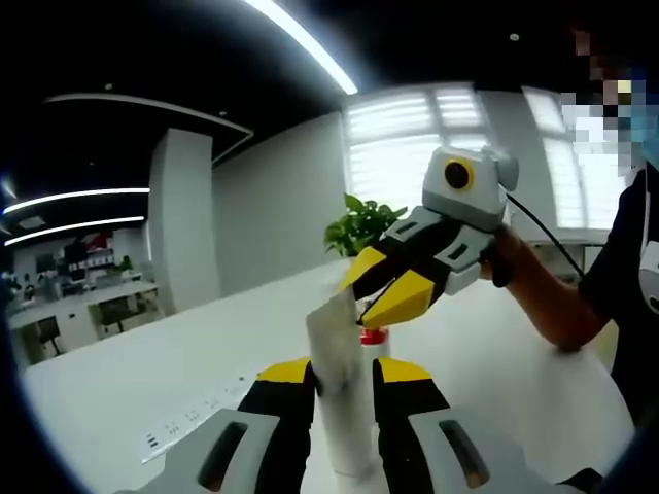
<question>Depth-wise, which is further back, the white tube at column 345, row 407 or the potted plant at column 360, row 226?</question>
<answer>Out of the white tube at column 345, row 407 and the potted plant at column 360, row 226, the one further from the camera is the potted plant.</answer>
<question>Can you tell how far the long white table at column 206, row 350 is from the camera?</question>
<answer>The camera's distance to the long white table at column 206, row 350 comes out to 41 centimetres.</answer>
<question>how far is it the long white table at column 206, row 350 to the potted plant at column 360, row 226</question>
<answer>From the long white table at column 206, row 350 to the potted plant at column 360, row 226 it is 67 centimetres.</answer>
